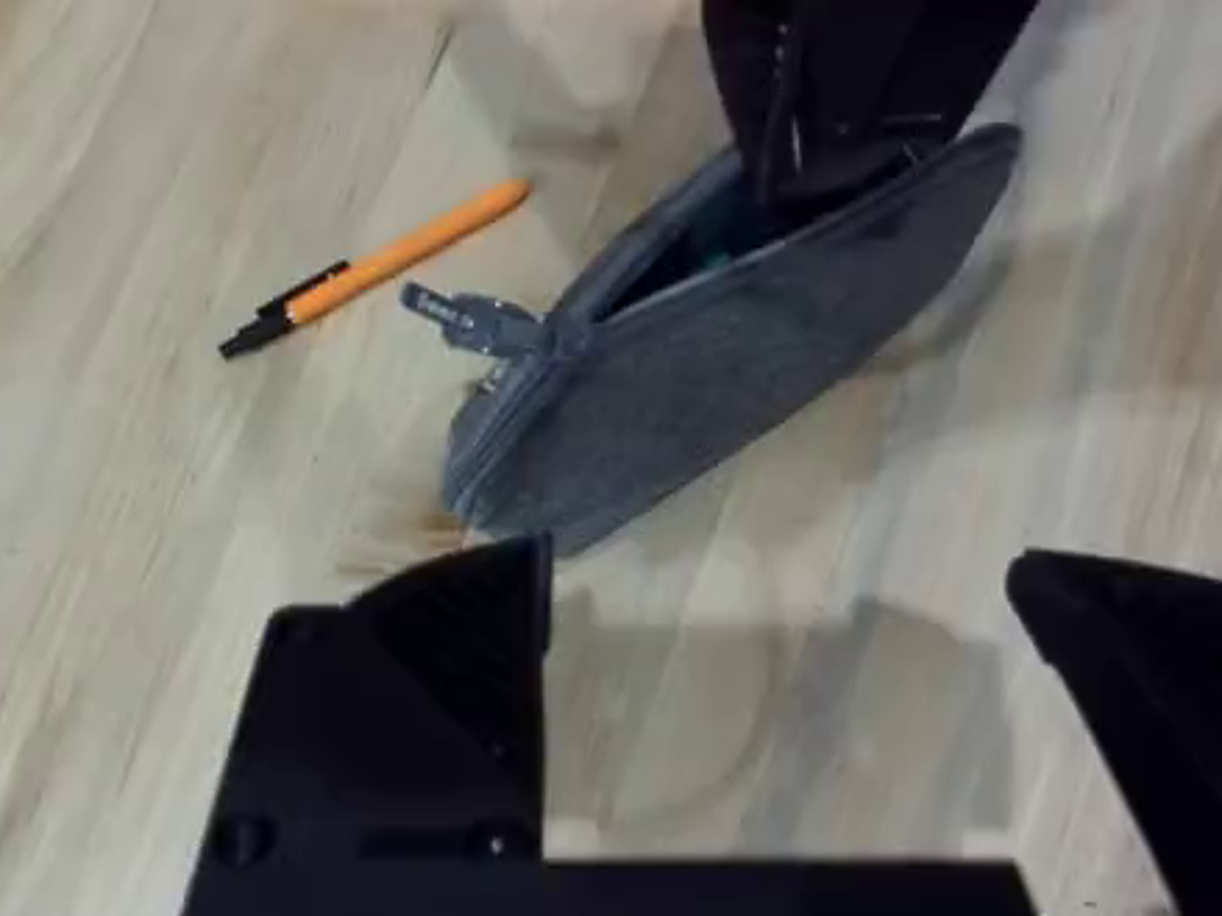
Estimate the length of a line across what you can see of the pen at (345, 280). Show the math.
Actual size ≈ 14.5 cm
Opposite edges: (220, 350), (524, 182)
Size in pixels = √((524 − 220)² + (350 − 182)²) = 347 px
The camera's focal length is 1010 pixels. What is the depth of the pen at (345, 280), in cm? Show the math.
Distance = focal length × actual size / size in pixels = 1010 × 14.5 / 347 = 42.2 cm
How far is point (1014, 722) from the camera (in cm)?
37.2
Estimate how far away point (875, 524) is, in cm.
39.0
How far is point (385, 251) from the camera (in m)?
0.421
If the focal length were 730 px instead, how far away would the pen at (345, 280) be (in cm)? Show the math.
Distance = focal length × actual size / size in pixels = 730 × 14.5 / 347 = 30.5 cm
